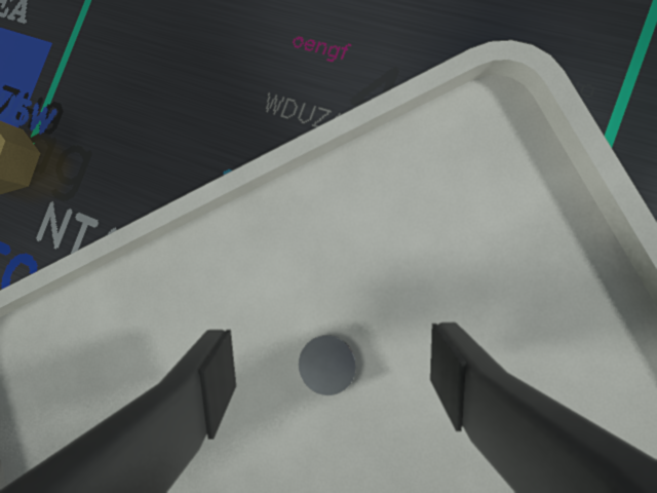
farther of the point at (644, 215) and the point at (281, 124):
the point at (281, 124)
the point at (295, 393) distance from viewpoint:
14.1 centimetres
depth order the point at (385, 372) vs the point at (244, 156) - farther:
the point at (244, 156)
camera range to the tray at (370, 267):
14.1 centimetres
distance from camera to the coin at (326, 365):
13.8 centimetres
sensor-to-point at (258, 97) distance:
15.9 centimetres
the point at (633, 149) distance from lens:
13.1 centimetres
